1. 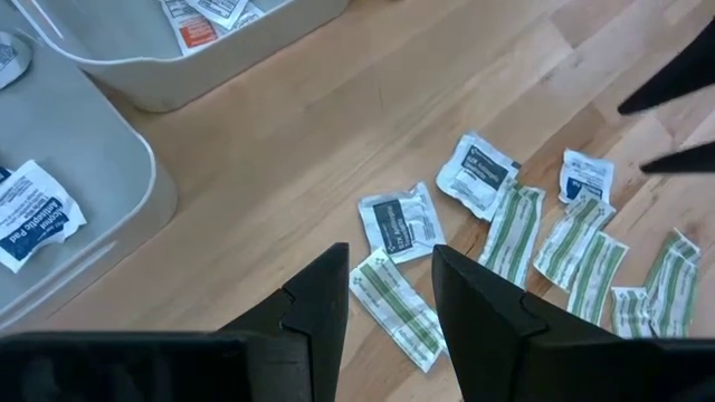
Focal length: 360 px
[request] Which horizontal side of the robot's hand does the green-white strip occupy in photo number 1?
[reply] right
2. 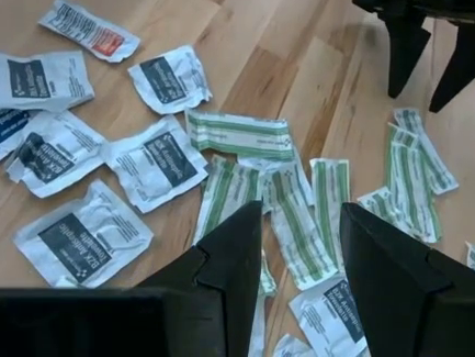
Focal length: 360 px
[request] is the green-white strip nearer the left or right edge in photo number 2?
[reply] right
